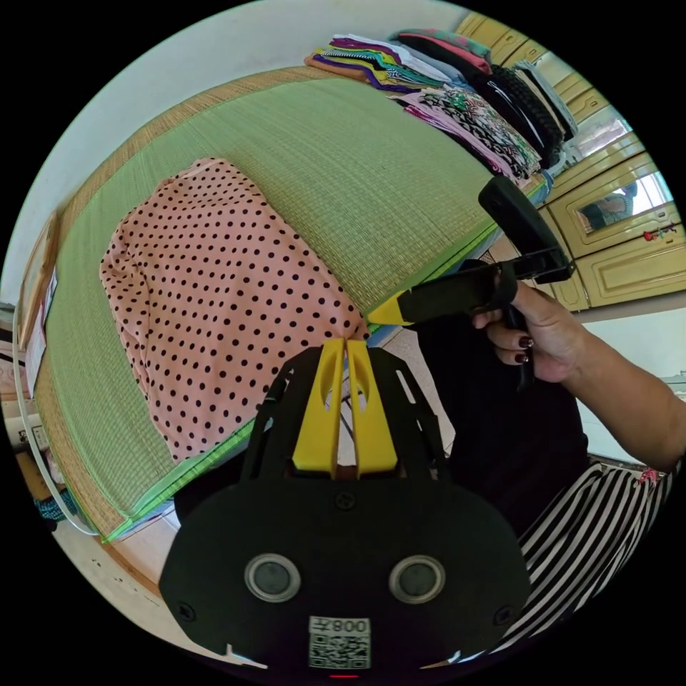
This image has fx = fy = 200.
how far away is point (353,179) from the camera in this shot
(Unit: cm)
Looks like 30 centimetres.

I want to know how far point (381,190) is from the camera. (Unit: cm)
It's 31 centimetres away.

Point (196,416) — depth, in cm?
About 20 centimetres.

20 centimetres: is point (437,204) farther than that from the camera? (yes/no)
yes

